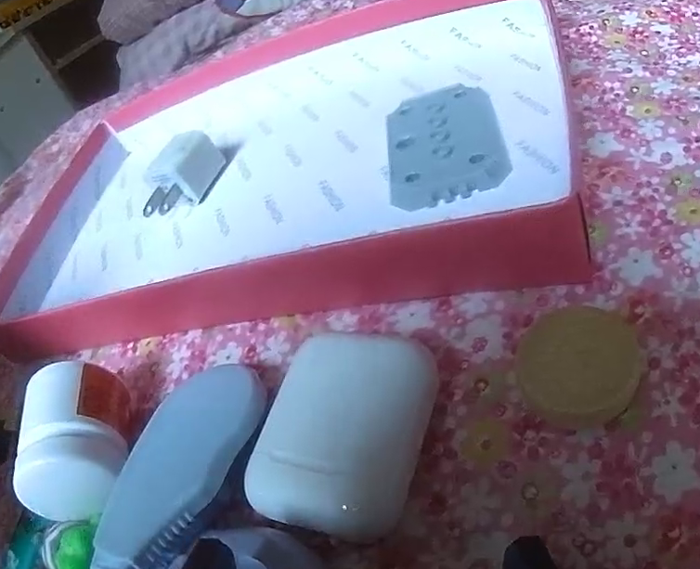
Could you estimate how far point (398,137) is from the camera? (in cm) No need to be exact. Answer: 22 cm
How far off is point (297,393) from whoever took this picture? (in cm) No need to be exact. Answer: 15 cm
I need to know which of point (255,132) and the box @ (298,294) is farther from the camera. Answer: point (255,132)
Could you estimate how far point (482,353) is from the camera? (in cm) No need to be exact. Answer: 15 cm
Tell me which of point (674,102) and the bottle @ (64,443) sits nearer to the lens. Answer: the bottle @ (64,443)
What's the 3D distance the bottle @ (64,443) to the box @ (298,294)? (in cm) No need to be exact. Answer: 9 cm
